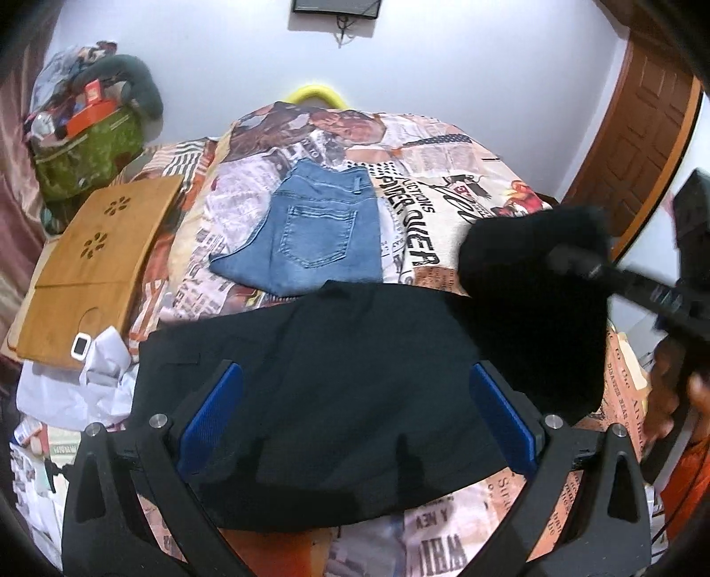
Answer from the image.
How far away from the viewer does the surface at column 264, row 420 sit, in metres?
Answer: 0.209 metres
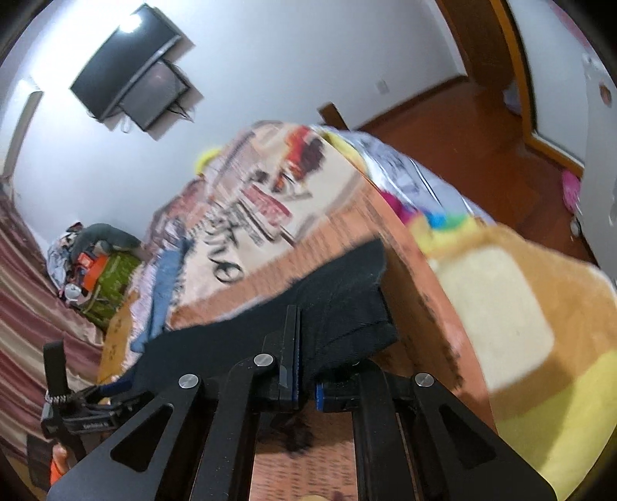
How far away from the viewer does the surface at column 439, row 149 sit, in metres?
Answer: 1.035 metres
